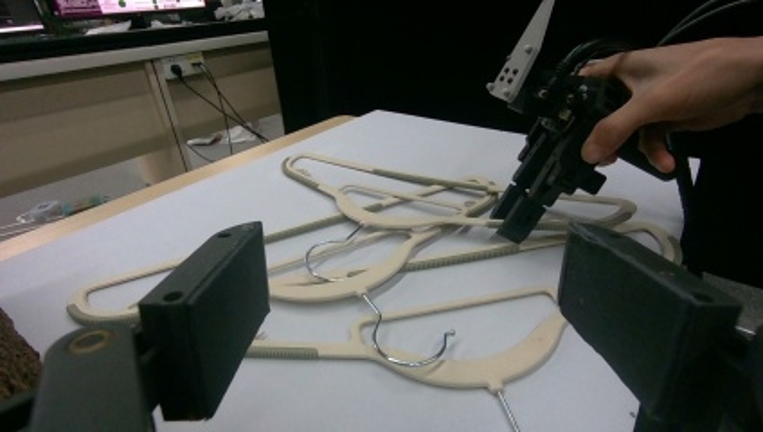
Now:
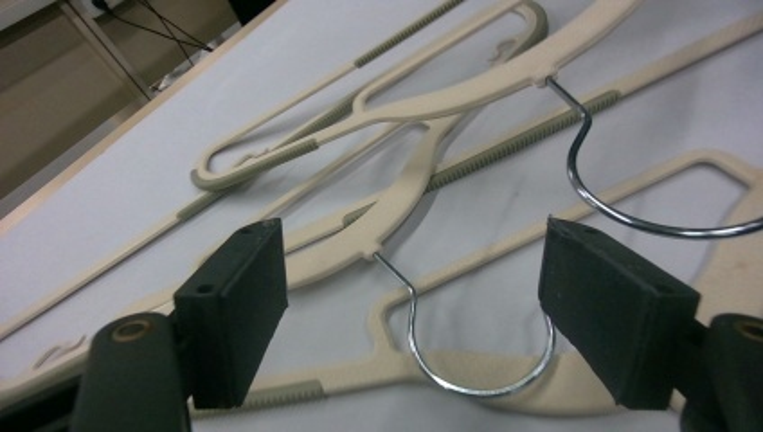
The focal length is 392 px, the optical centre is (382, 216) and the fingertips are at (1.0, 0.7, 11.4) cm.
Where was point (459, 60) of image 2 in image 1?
[438, 204]
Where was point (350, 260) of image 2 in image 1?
[346, 294]
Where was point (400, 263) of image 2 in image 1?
[376, 303]
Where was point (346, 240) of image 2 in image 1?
[346, 284]
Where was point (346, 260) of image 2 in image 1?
[344, 293]
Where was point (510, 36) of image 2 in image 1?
[473, 200]
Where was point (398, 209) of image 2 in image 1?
[380, 275]
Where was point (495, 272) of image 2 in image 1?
[426, 320]
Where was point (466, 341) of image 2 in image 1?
[402, 345]
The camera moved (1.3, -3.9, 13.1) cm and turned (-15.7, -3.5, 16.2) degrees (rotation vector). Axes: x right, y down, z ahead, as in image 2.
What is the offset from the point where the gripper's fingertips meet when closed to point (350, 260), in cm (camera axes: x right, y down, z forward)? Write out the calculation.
In image 1: (346, 294)
Lens distortion: small
With the camera's turn undone = (346, 294) rotated by (15.7, 3.5, -16.2) degrees = (378, 190)
Disparity in y = 190 - 260 = -70 px
Pixels from centre = 190 - 216 = -26 px
Depth = (focal length * move down - pixels from centre * move ahead) / disparity = (392 * (-3.9) - (-26) * 13.1) / (-70) = (-1528.8 - (-340.6)) / (-70) = -1188.2 / (-70) = 17.0 cm
Right of the camera = (x - centre x) * depth / focal length = (350 - 382) * 17.0 / 392 = -1.4 cm
Down from the camera = (y - centre y) * depth / focal length = (260 - 216) * 17.0 / 392 = 1.9 cm
From the fingertips = (right, down, depth) - fingertips = (-1.4, 1.9, 17.0) - (1.0, 0.7, 11.4) = (-2.4, 1.2, 5.6) cm
Between the fingers? no
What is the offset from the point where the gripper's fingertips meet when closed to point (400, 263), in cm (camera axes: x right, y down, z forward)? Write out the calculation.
In image 1: (376, 303)
Lens distortion: small
With the camera's turn undone = (376, 303) rotated by (15.7, 3.5, -16.2) degrees = (409, 191)
Disparity in y = 191 - 263 = -72 px
Pixels from centre = 191 - 216 = -25 px
Depth = (focal length * move down - pixels from centre * move ahead) / disparity = (392 * (-3.9) - (-25) * 13.1) / (-72) = (-1528.8 - (-327.5)) / (-72) = -1201.3 / (-72) = 16.7 cm
Right of the camera = (x - centre x) * depth / focal length = (400 - 382) * 16.7 / 392 = 0.8 cm
Down from the camera = (y - centre y) * depth / focal length = (263 - 216) * 16.7 / 392 = 2.0 cm
From the fingertips = (right, down, depth) - fingertips = (0.8, 2.0, 16.7) - (1.0, 0.7, 11.4) = (-0.2, 1.3, 5.3) cm
Between the fingers? no
